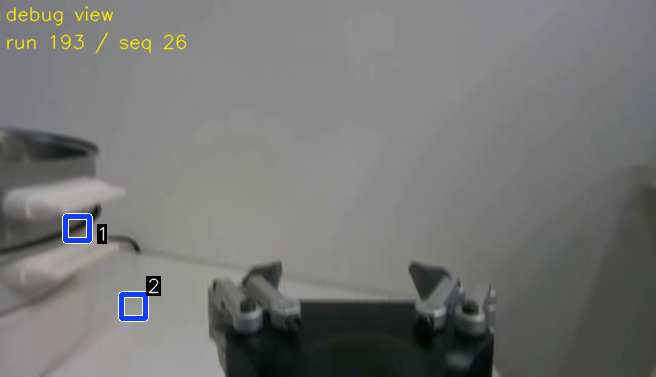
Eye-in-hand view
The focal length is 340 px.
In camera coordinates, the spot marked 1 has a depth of 33.4 cm.
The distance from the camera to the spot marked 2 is 46.9 cm.
